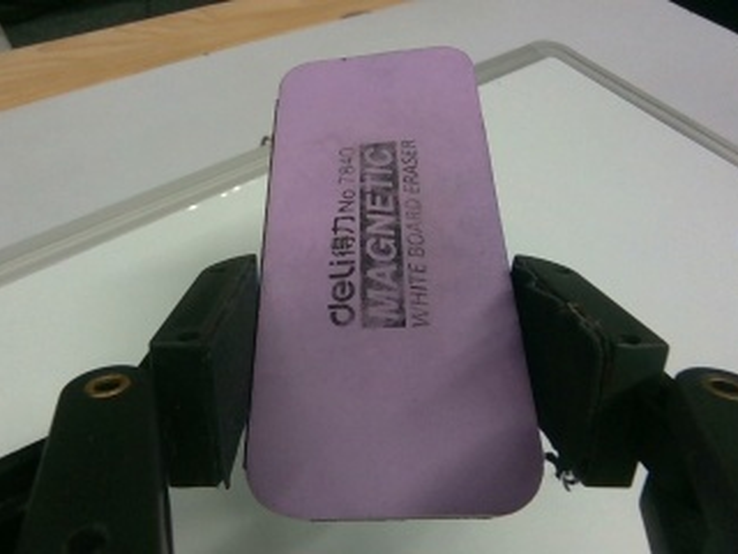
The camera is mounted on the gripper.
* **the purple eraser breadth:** 4.7 cm
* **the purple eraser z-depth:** 8.5 cm
